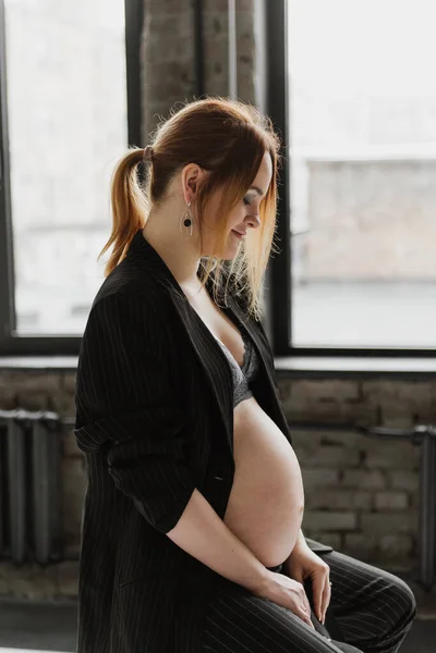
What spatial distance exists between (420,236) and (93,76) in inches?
55.4

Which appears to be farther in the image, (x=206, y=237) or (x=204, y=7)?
(x=204, y=7)

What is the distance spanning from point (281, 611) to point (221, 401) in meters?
0.36

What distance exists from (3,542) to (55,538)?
218 millimetres

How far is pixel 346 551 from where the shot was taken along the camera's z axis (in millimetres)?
3111

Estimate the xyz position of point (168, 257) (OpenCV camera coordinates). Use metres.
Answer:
(-0.09, -0.12, 1.50)

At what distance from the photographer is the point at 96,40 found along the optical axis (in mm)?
3277

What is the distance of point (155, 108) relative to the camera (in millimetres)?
2986

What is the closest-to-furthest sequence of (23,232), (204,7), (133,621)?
(133,621), (204,7), (23,232)

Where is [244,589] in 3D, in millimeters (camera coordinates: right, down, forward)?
(45, 439, 1414)

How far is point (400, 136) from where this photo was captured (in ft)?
10.4

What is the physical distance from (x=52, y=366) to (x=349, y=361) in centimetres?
111

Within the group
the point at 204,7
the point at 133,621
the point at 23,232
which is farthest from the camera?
the point at 23,232

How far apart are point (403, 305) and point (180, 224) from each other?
193 cm

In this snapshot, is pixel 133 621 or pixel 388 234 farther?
pixel 388 234

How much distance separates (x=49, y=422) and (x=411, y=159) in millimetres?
1666

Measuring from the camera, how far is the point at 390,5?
10.2 feet

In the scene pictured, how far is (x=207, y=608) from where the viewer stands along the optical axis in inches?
54.1

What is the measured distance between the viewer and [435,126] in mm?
3143

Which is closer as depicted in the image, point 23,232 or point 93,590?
point 93,590

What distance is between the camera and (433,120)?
314cm

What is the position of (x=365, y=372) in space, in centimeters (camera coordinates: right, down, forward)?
(52, 16, 300)

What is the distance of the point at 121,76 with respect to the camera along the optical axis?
3.25 m
